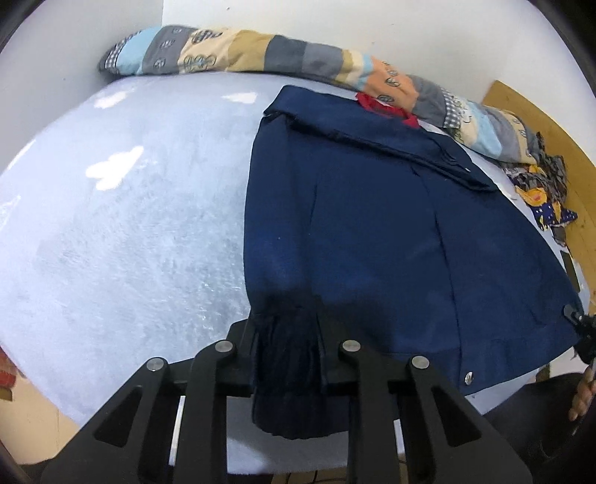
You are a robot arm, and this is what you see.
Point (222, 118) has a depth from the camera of 323 mm.
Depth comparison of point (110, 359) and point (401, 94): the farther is point (401, 94).
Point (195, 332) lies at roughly 139 mm from the camera.
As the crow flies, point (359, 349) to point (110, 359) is 161 mm.
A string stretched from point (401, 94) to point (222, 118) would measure 562 mm.
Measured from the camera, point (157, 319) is 137 mm away.
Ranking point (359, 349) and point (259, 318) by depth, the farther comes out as point (259, 318).
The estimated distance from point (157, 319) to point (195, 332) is 30 mm.
